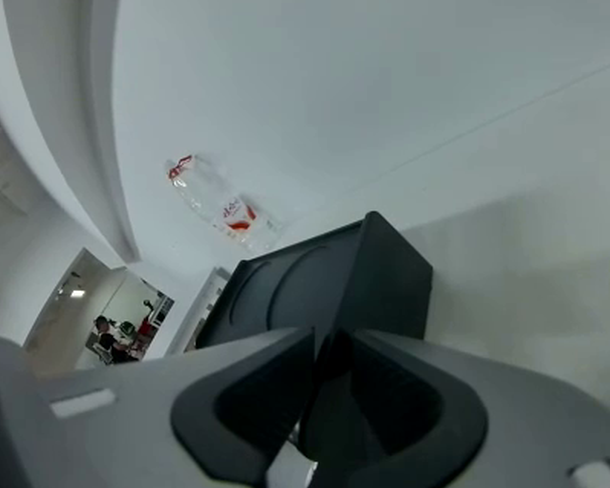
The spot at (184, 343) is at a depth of 978 millimeters.
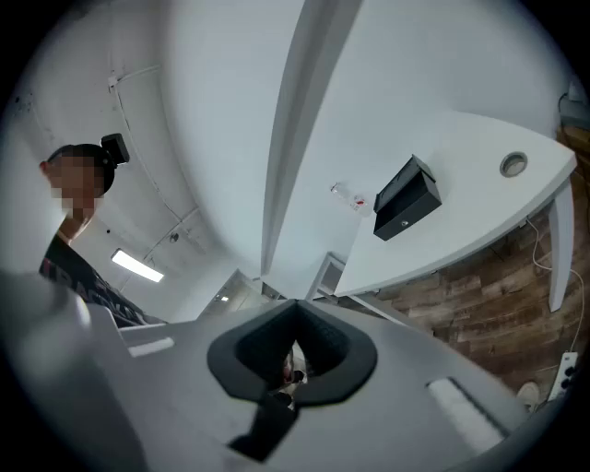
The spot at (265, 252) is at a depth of 2157 millimeters.
